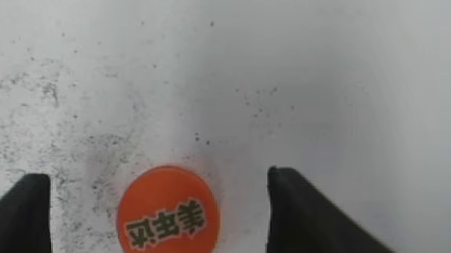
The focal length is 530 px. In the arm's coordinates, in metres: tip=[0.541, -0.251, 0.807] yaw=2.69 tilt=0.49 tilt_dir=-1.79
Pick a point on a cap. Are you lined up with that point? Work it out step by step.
Cap: at (169, 221)
Going straight down, the gripper lands at: (168, 201)
Gap right in the image ≈ 0.000 m
Gap up in the image ≈ -0.005 m
Image right, in the arm's axes = (cos(yaw), sin(yaw)) = (cos(2.69), sin(2.69)) = (-0.900, 0.436)
Image up, in the arm's axes = (-sin(yaw), cos(yaw)) = (-0.436, -0.900)
Move = gap right * image right + gap up * image up = 0.000 * (-0.900, 0.436) + (-0.005) * (-0.436, -0.900) = (0.002, 0.005) m
New position = tip + move = (0.541, -0.251) + (0.002, 0.005) = (0.543, -0.246) m
Distance to move = sqrt(0.002^2 + 0.005^2) = 0.005 m
Lined up (within 0.02 m)? 0.005 < 0.02, so yes
